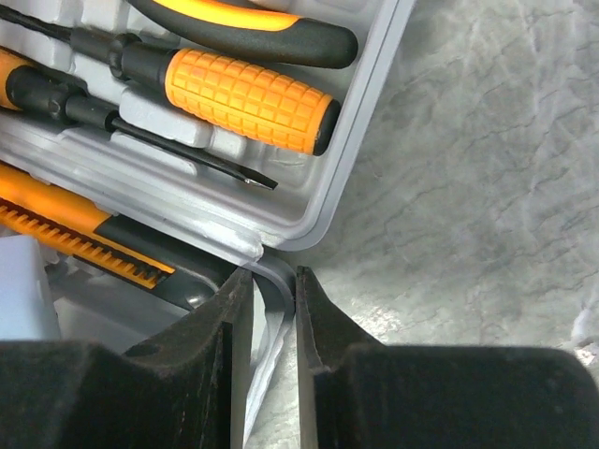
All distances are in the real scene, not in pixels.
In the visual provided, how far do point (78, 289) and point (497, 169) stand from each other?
0.16m

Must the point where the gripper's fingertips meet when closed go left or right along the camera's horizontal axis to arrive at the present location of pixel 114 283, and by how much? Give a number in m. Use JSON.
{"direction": "left", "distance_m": 0.066}

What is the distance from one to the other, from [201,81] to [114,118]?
0.04 metres

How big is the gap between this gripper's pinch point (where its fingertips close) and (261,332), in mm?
26

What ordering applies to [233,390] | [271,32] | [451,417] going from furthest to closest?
1. [271,32]
2. [233,390]
3. [451,417]

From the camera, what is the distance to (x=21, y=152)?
145mm

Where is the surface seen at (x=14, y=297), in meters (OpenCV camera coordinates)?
(-0.072, 0.018, 0.100)

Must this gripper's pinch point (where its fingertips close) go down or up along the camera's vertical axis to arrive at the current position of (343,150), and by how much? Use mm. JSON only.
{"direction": "up", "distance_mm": 40}

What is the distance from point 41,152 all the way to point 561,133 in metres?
0.17

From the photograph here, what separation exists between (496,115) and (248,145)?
81 millimetres

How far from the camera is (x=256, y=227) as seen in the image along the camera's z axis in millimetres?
134

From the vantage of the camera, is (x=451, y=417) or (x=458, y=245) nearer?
(x=451, y=417)

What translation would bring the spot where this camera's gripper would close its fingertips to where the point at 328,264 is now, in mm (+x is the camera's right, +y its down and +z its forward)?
(20, -3, 8)

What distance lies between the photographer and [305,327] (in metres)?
0.09

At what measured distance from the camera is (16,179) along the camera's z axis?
0.485 ft

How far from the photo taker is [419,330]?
0.15 metres

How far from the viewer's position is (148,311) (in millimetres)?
160

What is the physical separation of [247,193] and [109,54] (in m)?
0.06

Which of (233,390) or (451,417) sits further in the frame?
(233,390)

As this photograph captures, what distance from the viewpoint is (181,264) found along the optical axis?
141 millimetres

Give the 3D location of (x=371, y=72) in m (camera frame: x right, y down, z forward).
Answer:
(0.021, -0.044, 0.117)

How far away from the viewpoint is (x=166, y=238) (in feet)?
0.47

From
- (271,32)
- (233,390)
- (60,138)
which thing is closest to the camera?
(233,390)

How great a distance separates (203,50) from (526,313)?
14.2 cm

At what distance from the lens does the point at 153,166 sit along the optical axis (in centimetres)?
13.8

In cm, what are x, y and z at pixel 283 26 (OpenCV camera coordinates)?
(-0.5, -5.8, 11.8)

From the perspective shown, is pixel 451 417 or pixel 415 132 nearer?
pixel 451 417
